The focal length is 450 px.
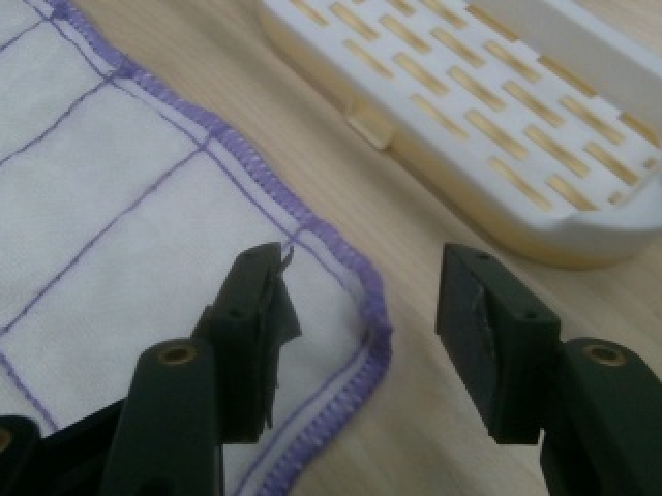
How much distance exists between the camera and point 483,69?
0.482 ft

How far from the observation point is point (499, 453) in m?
0.12

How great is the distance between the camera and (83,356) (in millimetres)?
123

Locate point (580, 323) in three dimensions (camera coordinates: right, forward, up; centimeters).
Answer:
(7.0, 12.8, -2.1)

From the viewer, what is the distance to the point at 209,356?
66 mm

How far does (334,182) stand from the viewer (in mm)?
145

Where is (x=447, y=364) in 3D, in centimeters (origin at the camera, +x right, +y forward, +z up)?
(3.2, 12.4, -3.2)

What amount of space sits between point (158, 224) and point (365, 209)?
6.5 centimetres

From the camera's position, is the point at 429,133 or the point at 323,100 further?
the point at 323,100

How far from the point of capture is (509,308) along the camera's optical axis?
0.239ft

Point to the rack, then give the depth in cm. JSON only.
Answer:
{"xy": [503, 114], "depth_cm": 14.0}

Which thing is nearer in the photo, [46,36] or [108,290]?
[108,290]

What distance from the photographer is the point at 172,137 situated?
0.15m

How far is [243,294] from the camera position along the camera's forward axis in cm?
7.9

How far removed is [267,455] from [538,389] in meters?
0.07

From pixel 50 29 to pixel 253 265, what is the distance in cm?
14.8

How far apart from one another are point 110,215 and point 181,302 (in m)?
0.04

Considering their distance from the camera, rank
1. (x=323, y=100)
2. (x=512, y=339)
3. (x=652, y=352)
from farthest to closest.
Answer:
(x=323, y=100)
(x=652, y=352)
(x=512, y=339)
